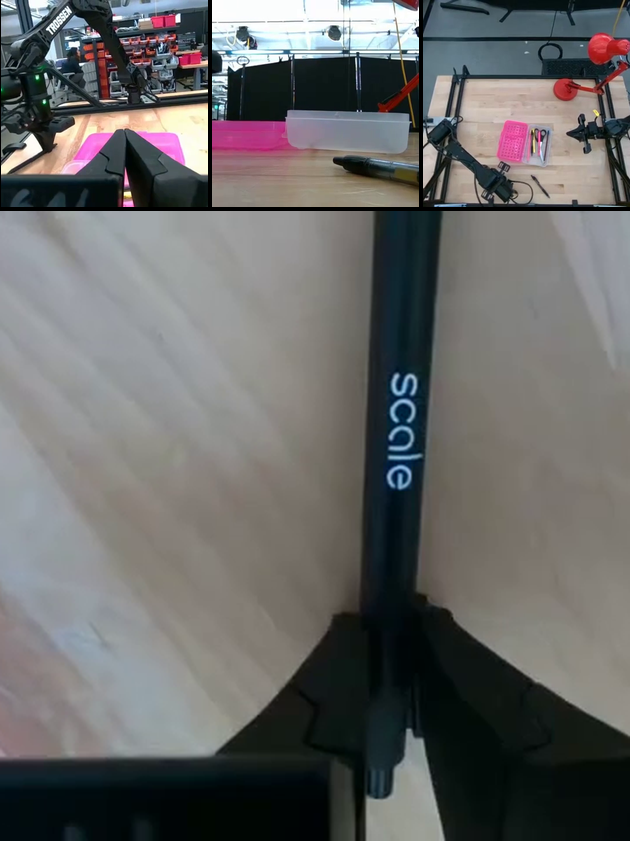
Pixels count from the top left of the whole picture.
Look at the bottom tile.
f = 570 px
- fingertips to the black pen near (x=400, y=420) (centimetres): 4.9
